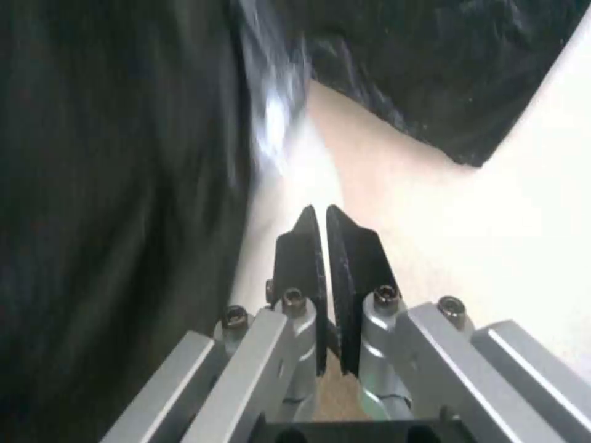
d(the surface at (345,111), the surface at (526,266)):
24.4 cm
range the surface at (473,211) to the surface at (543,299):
10.5 cm
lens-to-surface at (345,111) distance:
38.1 cm
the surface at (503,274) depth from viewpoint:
34.5 cm
